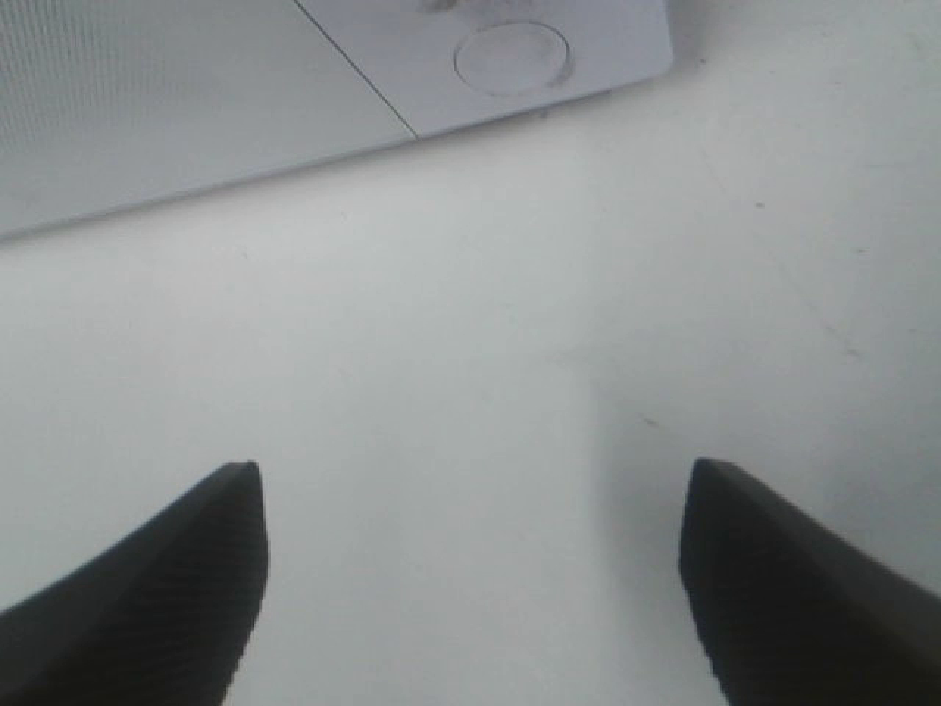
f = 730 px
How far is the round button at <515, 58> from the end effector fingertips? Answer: From the end effector fingertips to the round button at <515, 58> it is 158 mm.
